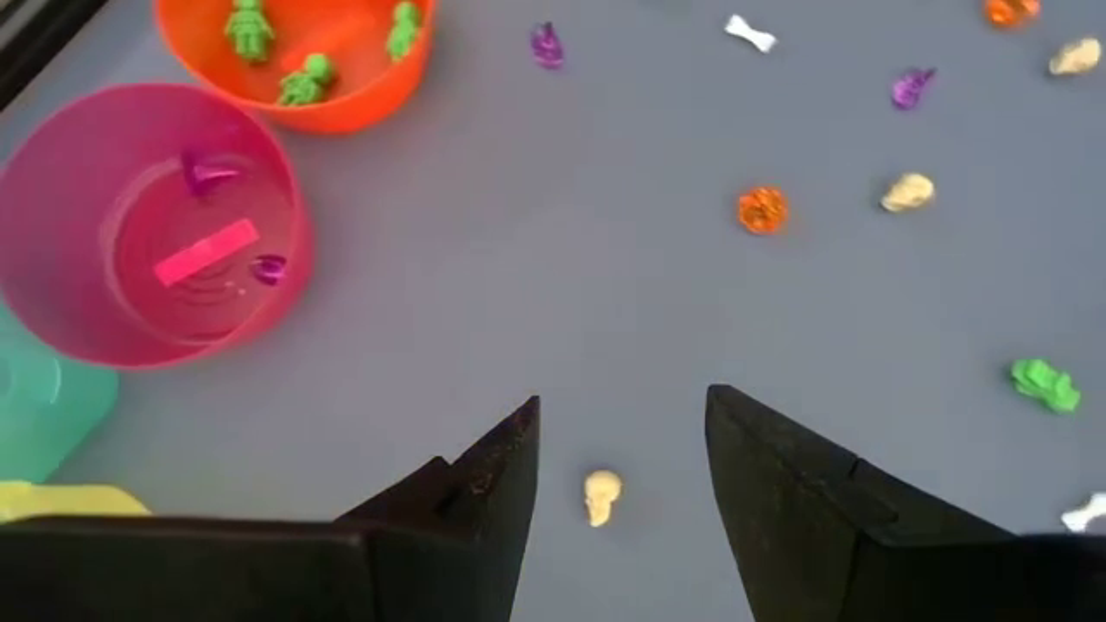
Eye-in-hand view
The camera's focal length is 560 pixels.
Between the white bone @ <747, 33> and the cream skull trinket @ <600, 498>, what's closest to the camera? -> The cream skull trinket.
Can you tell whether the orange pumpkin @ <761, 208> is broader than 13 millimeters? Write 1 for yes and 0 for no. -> 1
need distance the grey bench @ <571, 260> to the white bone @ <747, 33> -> Roughly 155 millimeters.
